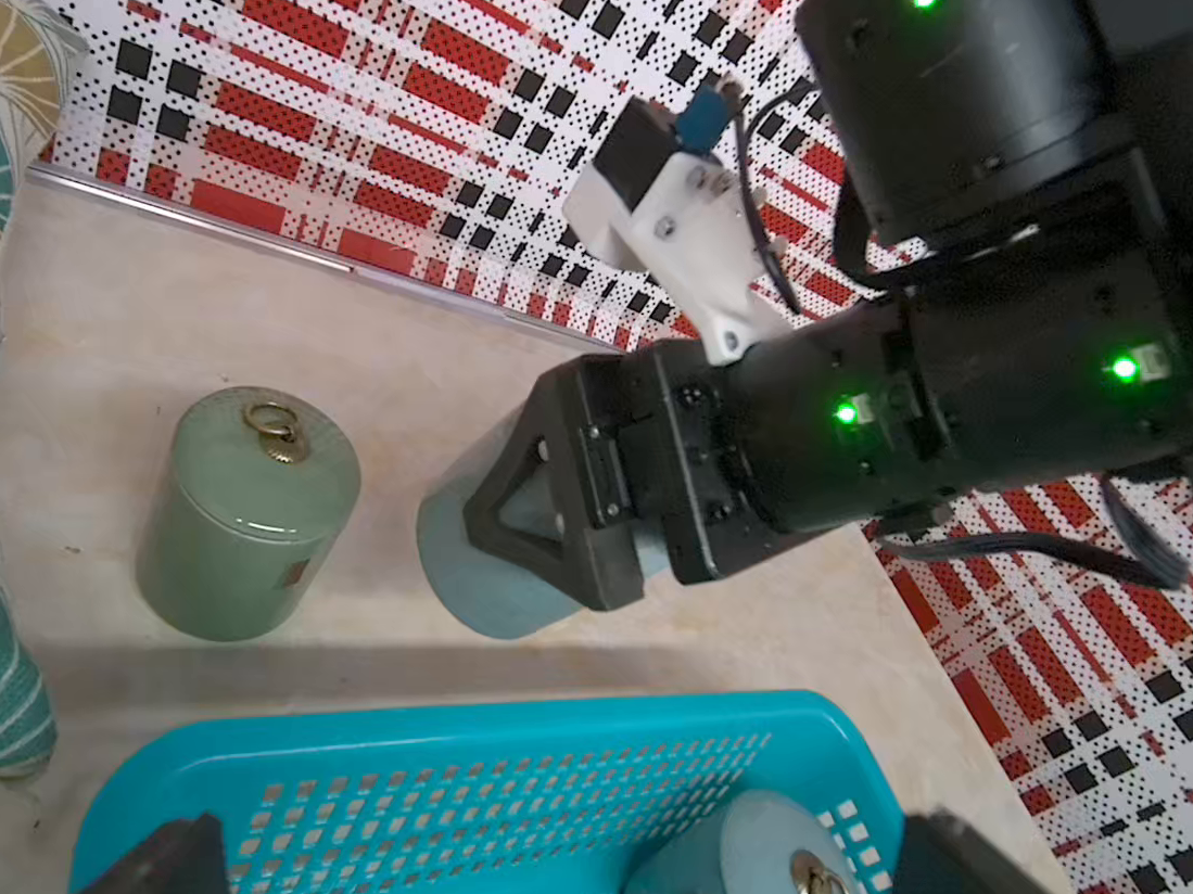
max dimension of the green canister at (258,480) (cm) = 11
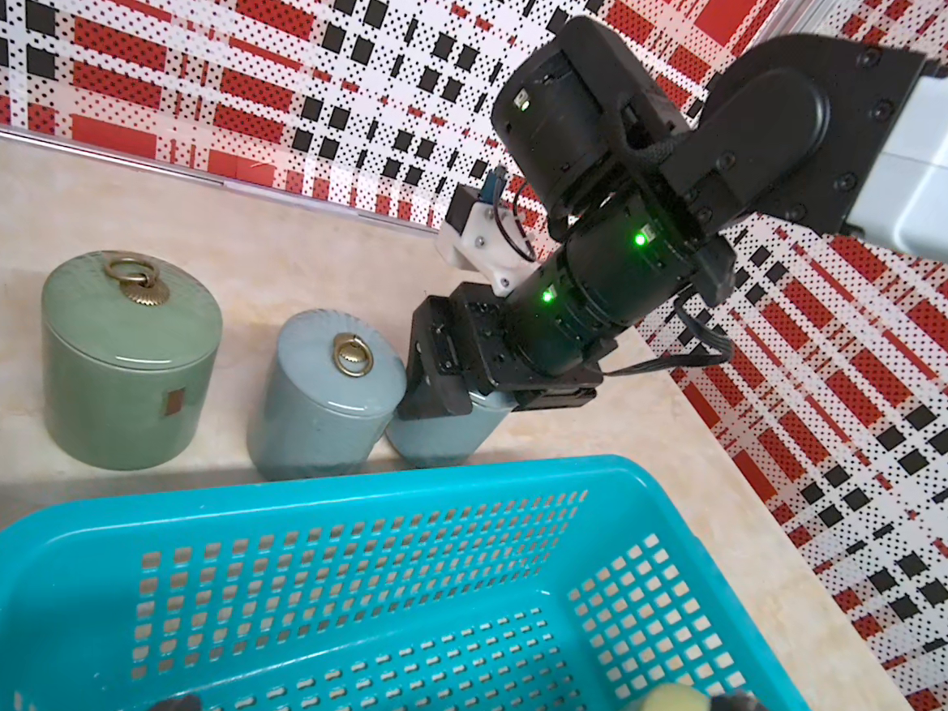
max dimension of the grey-green tea canister at (131,319) (cm) = 11
